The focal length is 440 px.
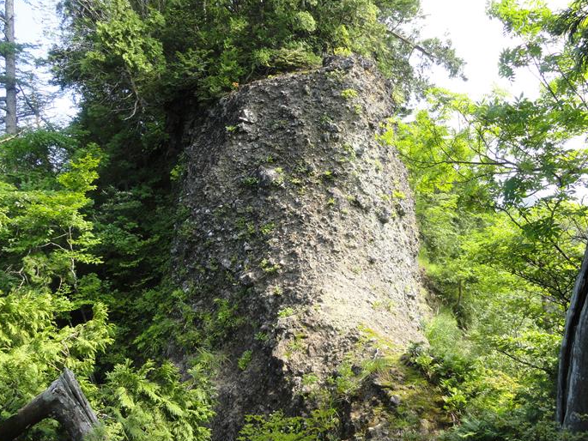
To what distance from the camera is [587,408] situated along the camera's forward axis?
3.35 m

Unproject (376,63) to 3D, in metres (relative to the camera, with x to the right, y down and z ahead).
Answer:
(2.22, -4.25, 11.86)

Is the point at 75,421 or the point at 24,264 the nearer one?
the point at 75,421

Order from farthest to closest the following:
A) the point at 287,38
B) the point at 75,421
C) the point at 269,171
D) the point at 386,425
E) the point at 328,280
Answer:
1. the point at 287,38
2. the point at 269,171
3. the point at 328,280
4. the point at 386,425
5. the point at 75,421

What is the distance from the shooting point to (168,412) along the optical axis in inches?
141

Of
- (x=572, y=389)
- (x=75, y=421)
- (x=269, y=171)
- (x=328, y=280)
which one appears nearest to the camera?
(x=75, y=421)

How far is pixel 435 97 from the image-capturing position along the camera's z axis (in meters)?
6.21

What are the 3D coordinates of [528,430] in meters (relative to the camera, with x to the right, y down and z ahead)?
(1.88, 1.69, 3.49)

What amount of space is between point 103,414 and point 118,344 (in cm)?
583

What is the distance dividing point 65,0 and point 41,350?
11.0 metres

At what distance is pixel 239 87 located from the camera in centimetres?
1031

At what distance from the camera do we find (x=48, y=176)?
37.8 feet

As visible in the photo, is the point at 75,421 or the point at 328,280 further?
the point at 328,280

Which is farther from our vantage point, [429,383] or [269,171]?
[269,171]

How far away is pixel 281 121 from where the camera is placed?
960 cm

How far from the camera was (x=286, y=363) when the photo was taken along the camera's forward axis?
6.33m

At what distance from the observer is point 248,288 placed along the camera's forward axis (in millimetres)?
7697

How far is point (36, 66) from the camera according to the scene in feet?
66.1

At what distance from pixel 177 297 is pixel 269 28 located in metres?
6.60

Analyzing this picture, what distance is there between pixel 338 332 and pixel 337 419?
56.1 inches

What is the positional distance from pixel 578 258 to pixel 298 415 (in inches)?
165

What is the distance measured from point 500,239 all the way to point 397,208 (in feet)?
11.1

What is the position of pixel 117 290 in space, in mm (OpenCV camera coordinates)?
(-3729, 1475, 9180)
